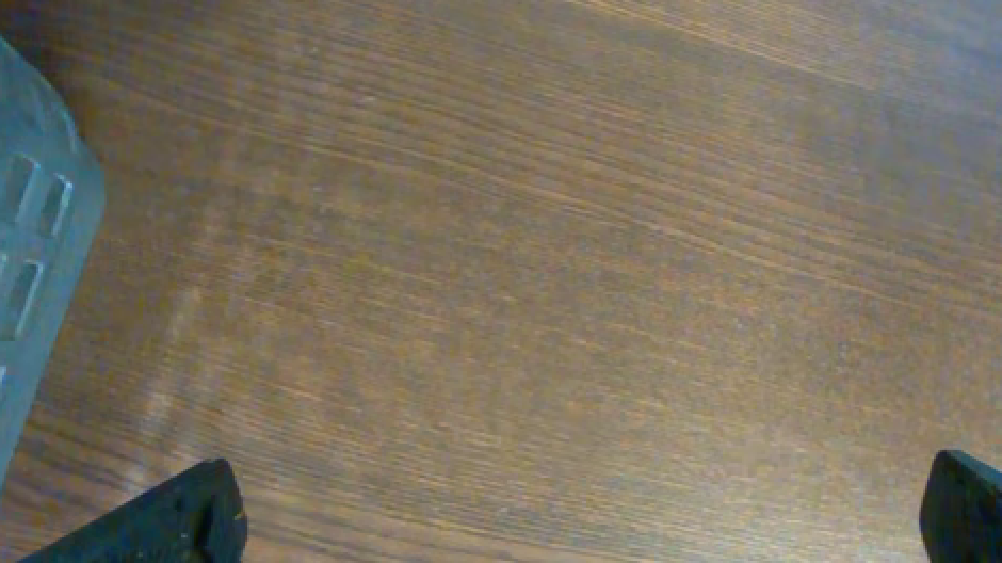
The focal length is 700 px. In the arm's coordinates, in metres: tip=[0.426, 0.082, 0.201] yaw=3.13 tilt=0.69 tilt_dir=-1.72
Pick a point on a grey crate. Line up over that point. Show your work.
Grey crate: pixel (1, 169)
Spot straight below the gripper: (530, 433)
Error right in the image: about -0.171 m
Error up in the image: about 0.081 m
Image right, in the arm's axes = (cos(yaw), sin(yaw)) = (cos(3.13), sin(3.13)) = (-1.000, 0.012)
Image up, in the arm's axes = (-sin(yaw), cos(yaw)) = (-0.012, -1.000)
Move = error right * image right + error up * image up = -0.171 * (-1.000, 0.012) + 0.081 * (-0.012, -1.000) = (0.170, -0.083) m
New position = tip + move = (0.426, 0.082) + (0.170, -0.083) = (0.596, -0.001) m
Distance to move = sqrt(0.170^2 + (-0.083)^2) = 0.189 m
Lined up to begin with (within 0.02 m)? 0.189 >= 0.02, so no
